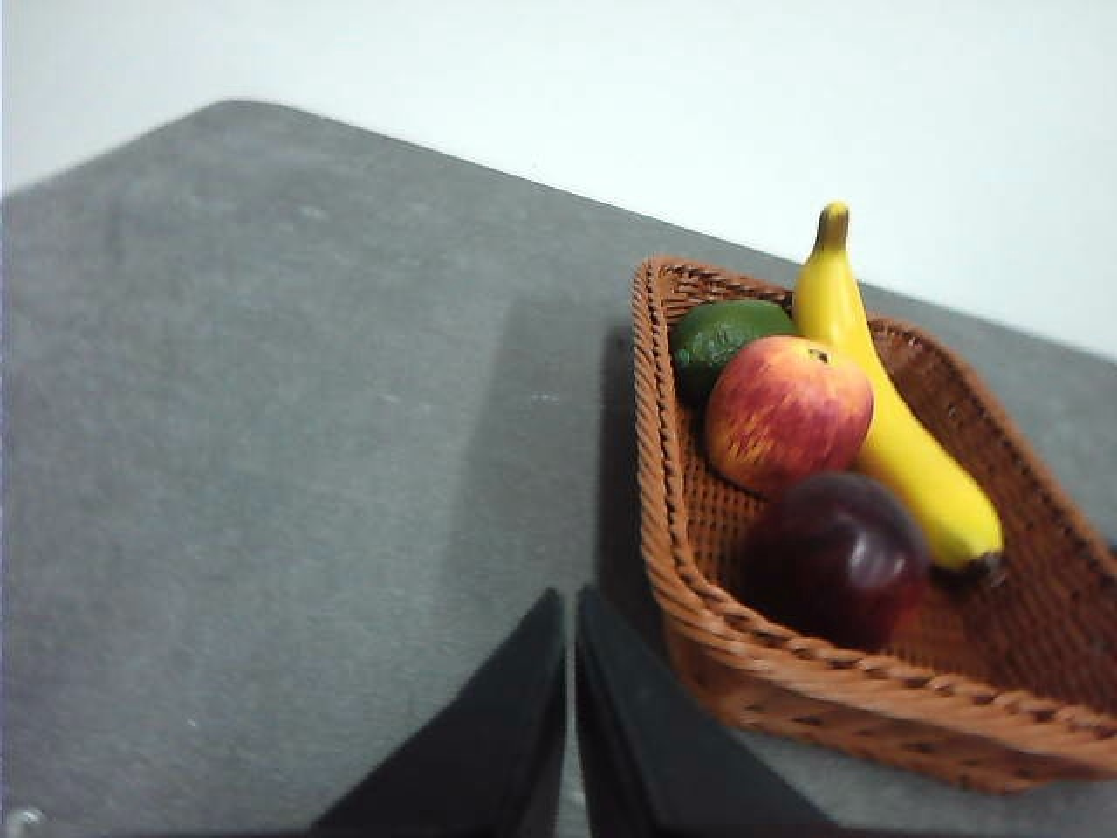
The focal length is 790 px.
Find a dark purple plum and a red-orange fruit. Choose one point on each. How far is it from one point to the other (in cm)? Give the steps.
Dark purple plum: pixel (842, 556), depth ≈ 26.4 cm
Red-orange fruit: pixel (786, 414), depth ≈ 33.0 cm
Offset in the image plane ≈ 4.8 cm
Depth offset = 33.0 − 26.4 = 6.6 cm
Total distance = √(offset in the image plane² + depth offset²) = √(4.8² + 6.6²) = 8.2 cm
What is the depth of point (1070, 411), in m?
0.623
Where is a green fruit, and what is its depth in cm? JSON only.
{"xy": [725, 337], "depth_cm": 38.9}
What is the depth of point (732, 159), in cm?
69.1
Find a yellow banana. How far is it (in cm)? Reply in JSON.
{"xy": [890, 428], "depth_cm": 37.6}
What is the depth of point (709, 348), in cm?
38.9
